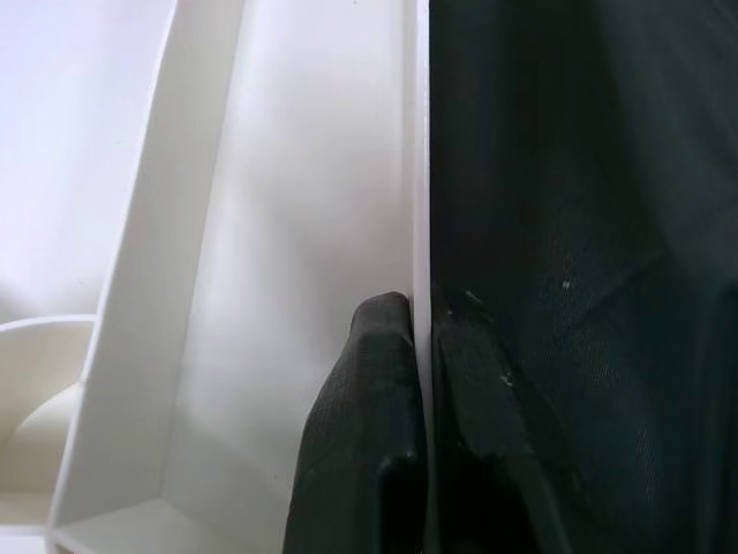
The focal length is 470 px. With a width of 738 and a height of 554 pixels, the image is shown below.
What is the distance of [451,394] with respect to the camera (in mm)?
63

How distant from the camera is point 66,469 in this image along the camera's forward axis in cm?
8.0

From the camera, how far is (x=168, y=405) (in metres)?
0.11

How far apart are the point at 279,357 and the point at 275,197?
0.05 meters

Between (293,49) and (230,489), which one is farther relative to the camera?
(293,49)

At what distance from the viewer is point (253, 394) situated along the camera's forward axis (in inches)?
4.61

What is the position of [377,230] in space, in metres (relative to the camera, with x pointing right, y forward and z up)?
(0.001, 0.133, 0.013)

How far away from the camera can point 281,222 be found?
0.14 m

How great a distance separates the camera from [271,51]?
16.8cm

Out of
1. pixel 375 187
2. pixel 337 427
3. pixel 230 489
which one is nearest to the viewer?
pixel 337 427

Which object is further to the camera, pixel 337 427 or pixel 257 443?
pixel 257 443

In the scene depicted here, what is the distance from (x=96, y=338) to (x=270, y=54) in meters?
0.12

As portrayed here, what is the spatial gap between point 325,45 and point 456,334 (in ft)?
0.44

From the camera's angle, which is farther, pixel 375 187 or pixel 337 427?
pixel 375 187

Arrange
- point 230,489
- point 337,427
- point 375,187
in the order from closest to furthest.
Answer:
1. point 337,427
2. point 230,489
3. point 375,187

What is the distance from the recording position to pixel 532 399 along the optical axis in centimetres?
6.1

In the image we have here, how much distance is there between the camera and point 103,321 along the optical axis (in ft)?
0.31

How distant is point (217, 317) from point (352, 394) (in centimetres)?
7.6

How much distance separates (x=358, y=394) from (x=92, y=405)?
58 mm

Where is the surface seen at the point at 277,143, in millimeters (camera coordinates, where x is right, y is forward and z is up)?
(-31, 154, 43)

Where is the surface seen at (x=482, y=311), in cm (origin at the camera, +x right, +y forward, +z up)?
(1.8, 7.8, -0.6)

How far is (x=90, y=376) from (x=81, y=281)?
0.06 m

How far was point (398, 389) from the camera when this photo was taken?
0.203 feet
